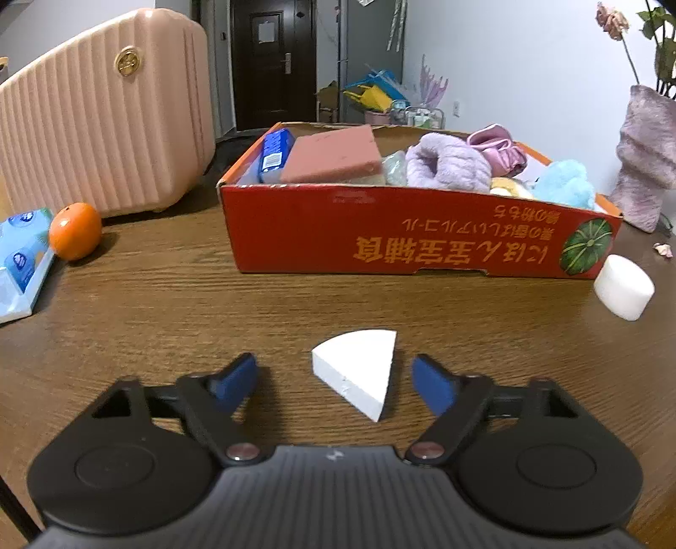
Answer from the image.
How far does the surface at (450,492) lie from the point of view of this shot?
About 0.046 m.

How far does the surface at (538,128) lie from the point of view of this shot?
About 0.844 m.

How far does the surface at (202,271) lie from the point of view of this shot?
About 0.229 m.

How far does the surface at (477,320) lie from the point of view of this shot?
About 0.191 m.

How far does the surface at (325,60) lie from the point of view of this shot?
About 3.543 m.

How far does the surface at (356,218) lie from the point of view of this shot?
About 0.195 m.

